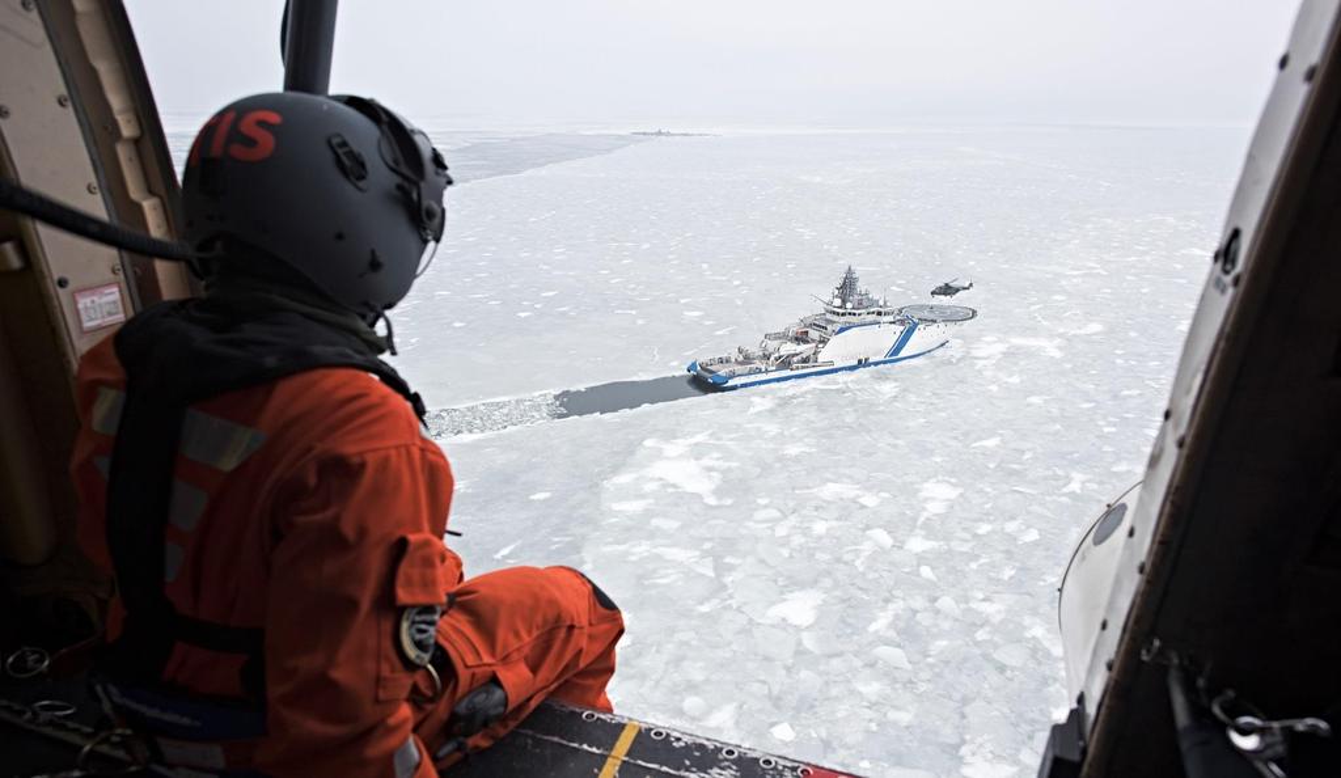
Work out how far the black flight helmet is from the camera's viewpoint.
About 95.0 centimetres
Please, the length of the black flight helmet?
About 28.0 centimetres
